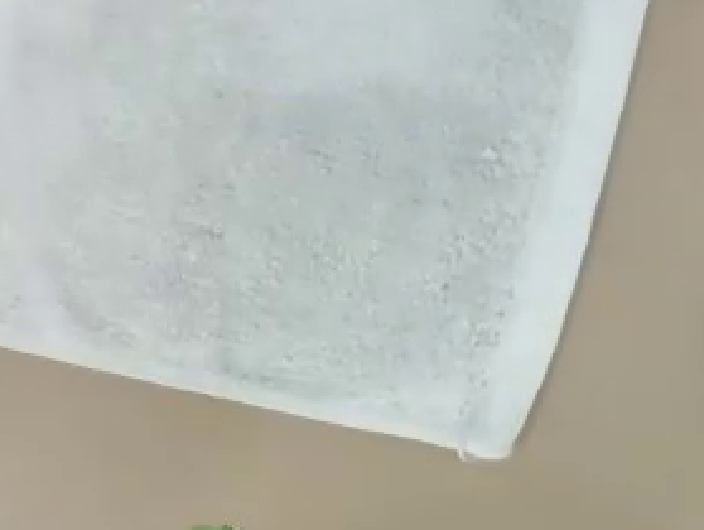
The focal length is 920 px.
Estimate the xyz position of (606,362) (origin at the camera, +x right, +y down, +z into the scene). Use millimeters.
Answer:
(84, 32, 294)

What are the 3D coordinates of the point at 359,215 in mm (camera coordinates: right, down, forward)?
(2, -16, 290)

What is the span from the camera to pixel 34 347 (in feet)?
1.054

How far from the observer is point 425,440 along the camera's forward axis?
31.1cm

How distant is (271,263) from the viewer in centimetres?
29.9

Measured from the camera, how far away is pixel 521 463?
0.309 metres

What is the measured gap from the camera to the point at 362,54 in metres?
0.275

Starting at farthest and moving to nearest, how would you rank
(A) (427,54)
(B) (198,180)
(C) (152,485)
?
(C) (152,485), (B) (198,180), (A) (427,54)

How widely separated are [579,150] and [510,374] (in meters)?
0.078

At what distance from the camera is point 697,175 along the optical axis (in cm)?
27.1

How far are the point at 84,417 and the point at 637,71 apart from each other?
22.6 centimetres

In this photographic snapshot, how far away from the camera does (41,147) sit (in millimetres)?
298

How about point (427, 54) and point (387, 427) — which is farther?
point (387, 427)

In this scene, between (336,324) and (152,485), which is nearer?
(336,324)

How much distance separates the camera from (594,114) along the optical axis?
10.64 inches

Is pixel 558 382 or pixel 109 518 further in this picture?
pixel 109 518

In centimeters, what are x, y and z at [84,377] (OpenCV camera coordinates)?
(-9.8, 4.0, 32.2)

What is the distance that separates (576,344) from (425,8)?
4.66 inches

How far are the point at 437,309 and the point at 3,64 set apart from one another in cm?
16.8

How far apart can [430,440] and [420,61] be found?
12.7 centimetres

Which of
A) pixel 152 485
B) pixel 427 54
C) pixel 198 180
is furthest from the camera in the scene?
pixel 152 485

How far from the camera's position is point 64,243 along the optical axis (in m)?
0.307

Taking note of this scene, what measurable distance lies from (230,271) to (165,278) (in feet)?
0.077
